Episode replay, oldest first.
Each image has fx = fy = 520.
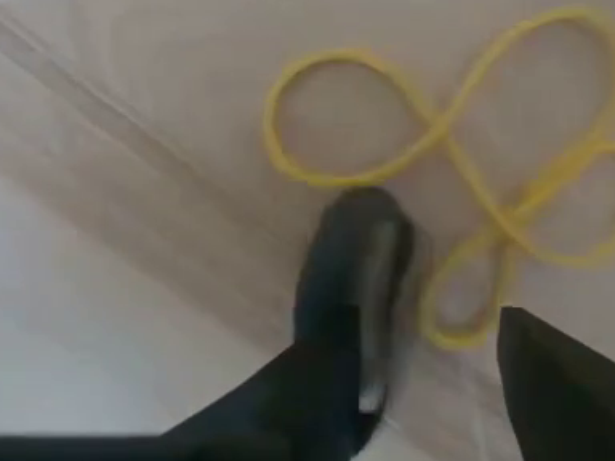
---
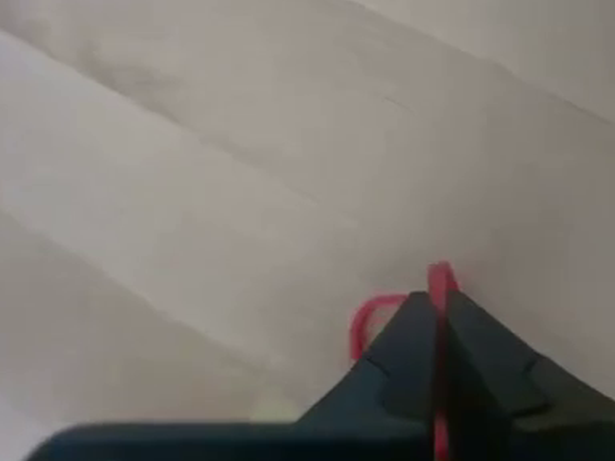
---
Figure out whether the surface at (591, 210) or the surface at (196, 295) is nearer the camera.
surface at (591, 210)
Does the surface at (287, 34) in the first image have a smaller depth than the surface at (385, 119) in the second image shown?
yes
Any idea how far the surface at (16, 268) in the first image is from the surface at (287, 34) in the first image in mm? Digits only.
68
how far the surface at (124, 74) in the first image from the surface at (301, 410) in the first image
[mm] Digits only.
67
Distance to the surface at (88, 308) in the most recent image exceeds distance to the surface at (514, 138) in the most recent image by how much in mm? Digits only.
38
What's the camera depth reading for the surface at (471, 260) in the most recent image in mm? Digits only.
115
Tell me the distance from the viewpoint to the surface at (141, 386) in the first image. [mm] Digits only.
116
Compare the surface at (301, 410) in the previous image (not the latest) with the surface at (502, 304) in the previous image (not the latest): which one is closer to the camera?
surface at (301, 410) in the previous image (not the latest)
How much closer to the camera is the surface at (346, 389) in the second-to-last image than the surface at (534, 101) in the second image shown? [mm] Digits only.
21
